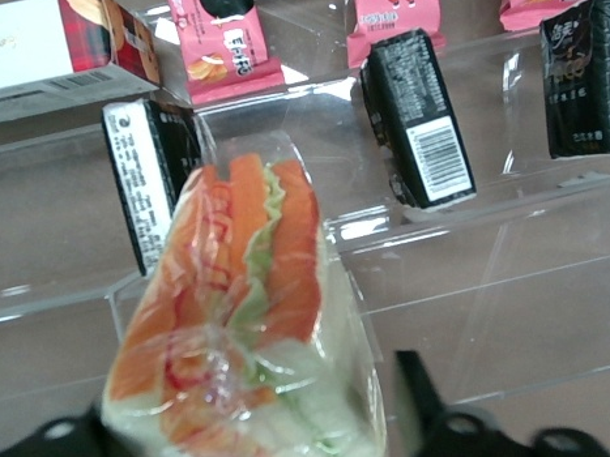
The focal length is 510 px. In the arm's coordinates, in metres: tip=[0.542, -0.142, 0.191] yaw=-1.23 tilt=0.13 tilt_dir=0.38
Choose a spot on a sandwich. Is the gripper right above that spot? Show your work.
Sandwich: pixel (233, 320)
Where the gripper would land: (280, 364)
Gap right in the image ≈ -0.007 m
Gap up in the image ≈ 0.025 m
Image right, in the arm's axes = (cos(yaw), sin(yaw)) = (cos(-1.23), sin(-1.23)) = (0.334, -0.942)
Image up, in the arm's axes = (-sin(yaw), cos(yaw)) = (0.942, 0.334)
Move = gap right * image right + gap up * image up = -0.007 * (0.334, -0.942) + 0.025 * (0.942, 0.334) = (0.021, 0.015) m
Goal = tip + move = (0.542, -0.142) + (0.021, 0.015) = (0.563, -0.127) m
Length of the move = sqrt(0.021^2 + 0.015^2) = 0.026 m
Lined up (within 0.02 m)? 0.026 >= 0.02, so no
